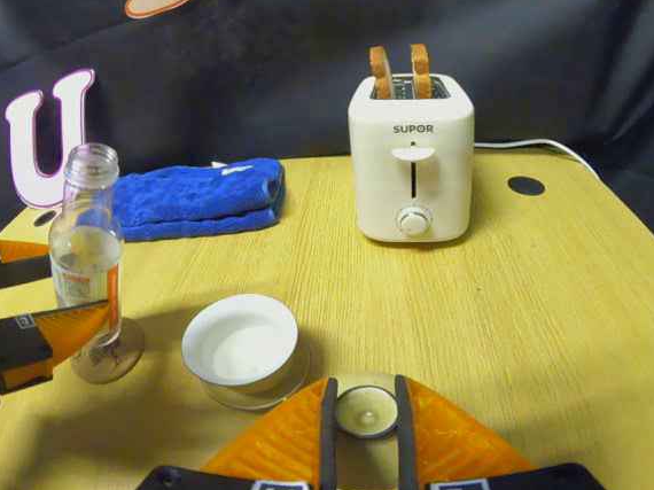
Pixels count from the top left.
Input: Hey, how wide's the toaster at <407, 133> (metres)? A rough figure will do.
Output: I'd say 0.12 metres.
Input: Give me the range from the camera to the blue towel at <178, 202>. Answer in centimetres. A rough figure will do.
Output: Close to 49 centimetres.
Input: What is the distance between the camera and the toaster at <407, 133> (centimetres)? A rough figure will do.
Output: The camera is 33 centimetres from the toaster at <407, 133>.
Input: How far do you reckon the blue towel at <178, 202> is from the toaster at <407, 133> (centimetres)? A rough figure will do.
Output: Roughly 36 centimetres in a straight line.
